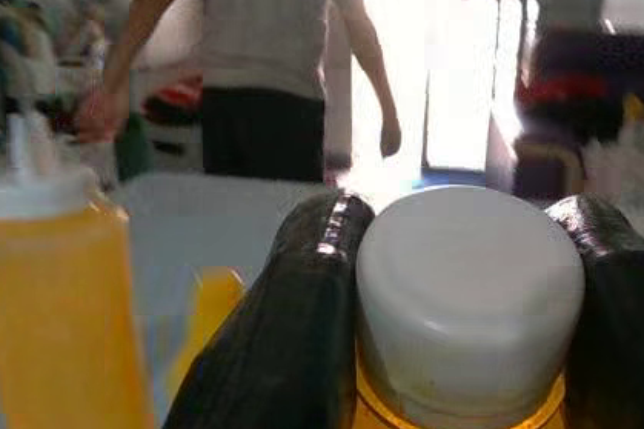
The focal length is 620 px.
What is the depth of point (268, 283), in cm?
6.6
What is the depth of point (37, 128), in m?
0.233
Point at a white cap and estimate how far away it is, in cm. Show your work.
Location: (39, 188)
Edge pixels: (39, 114), (39, 217)
Size in the image = 217 − 114 = 103 px
Physical size ≈ 4.0 cm
Depth = focal length × physical size / size in the image = 620 × 4.0 / 103 = 24.1 cm
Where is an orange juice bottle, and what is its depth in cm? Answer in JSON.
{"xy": [49, 246], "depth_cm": 22.8}
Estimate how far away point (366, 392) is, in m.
0.076
